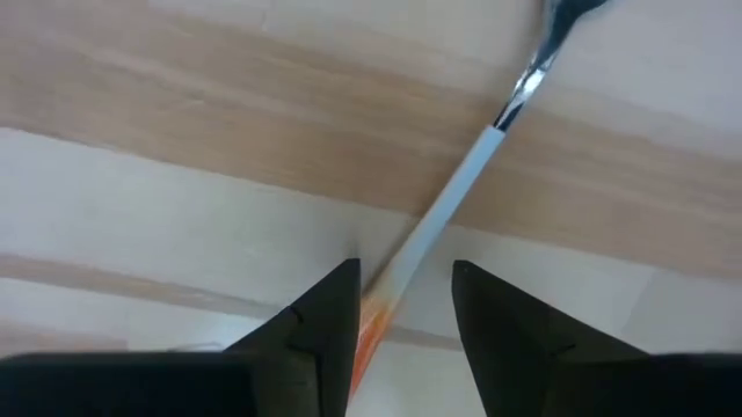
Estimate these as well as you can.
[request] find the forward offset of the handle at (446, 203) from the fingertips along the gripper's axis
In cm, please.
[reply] Approx. 1.3 centimeters.
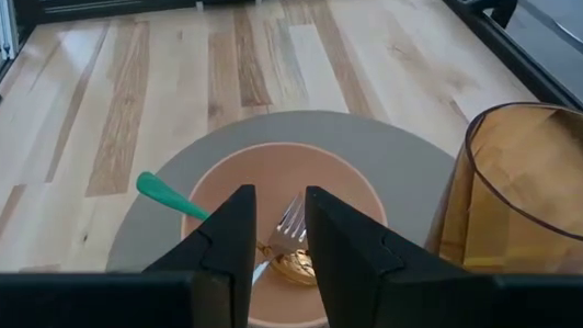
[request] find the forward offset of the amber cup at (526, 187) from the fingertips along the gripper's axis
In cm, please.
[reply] Approx. 9.7 centimeters.
